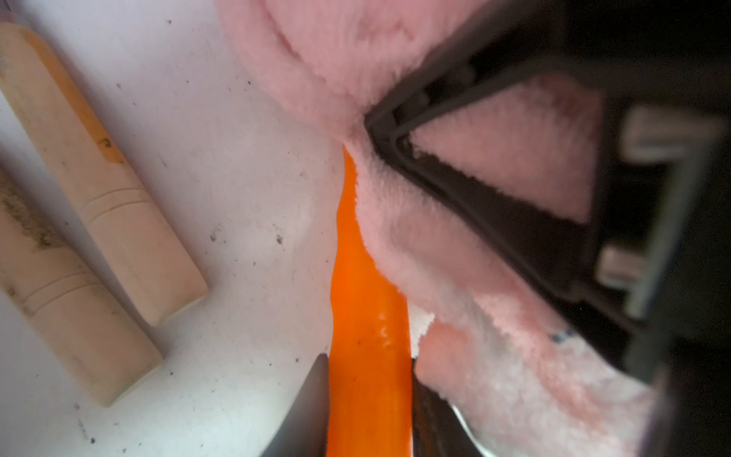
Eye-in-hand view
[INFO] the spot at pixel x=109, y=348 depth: 10 centimetres
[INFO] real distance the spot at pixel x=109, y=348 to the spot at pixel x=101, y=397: 2 centimetres
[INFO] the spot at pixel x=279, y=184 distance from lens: 12 centimetres
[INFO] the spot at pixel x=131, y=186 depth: 10 centimetres
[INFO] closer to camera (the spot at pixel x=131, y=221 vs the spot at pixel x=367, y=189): The spot at pixel x=367, y=189
